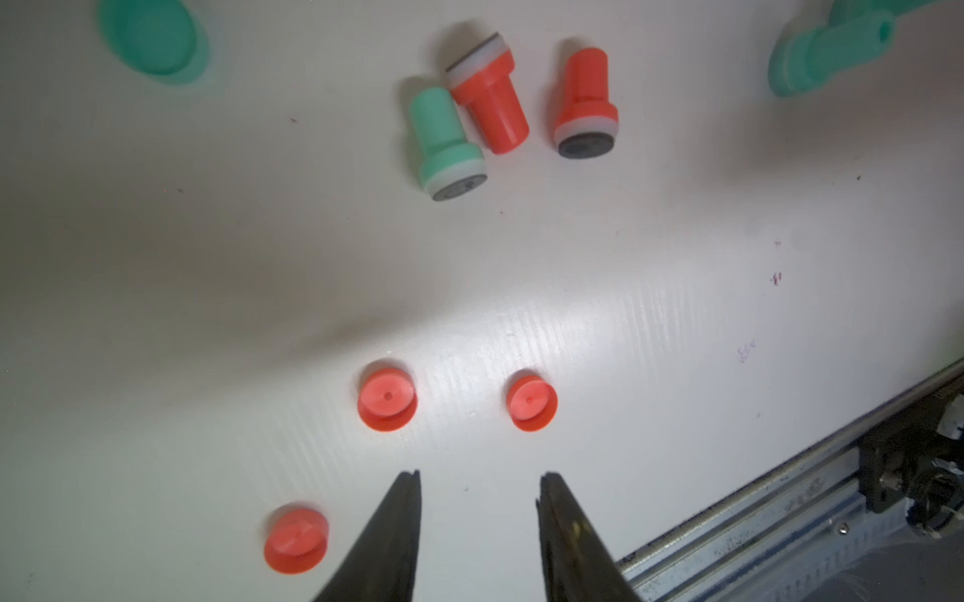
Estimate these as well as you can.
Quick check: the small red cap seen at <296, 546> wider than 0.01 m?
yes
What's the depth to the small red cap seen at <296, 546>? [metres] Digits only.
0.158
